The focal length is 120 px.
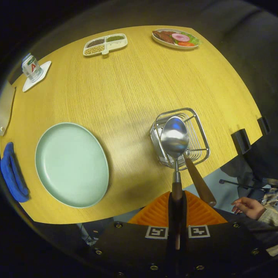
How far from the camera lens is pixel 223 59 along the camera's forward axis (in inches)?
14.32

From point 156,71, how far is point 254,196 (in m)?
1.53

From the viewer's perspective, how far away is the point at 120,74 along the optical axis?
0.32 meters

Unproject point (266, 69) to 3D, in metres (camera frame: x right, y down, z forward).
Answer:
(0.648, -0.487, 0.289)

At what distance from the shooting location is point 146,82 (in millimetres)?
313

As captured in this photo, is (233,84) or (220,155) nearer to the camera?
(220,155)

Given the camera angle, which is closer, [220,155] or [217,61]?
[220,155]

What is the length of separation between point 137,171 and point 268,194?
138.0 centimetres

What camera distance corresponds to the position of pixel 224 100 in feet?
1.04

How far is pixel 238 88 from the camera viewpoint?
13.23 inches

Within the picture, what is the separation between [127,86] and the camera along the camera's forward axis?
308mm

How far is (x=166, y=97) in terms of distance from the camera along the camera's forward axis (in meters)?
0.31

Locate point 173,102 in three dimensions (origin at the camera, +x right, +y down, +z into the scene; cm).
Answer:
(8.6, -11.2, 30.5)

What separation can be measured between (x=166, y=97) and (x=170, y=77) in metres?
0.08

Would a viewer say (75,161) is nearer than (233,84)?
Yes

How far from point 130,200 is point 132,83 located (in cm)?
33.7

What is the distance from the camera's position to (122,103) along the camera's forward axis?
29.9 centimetres

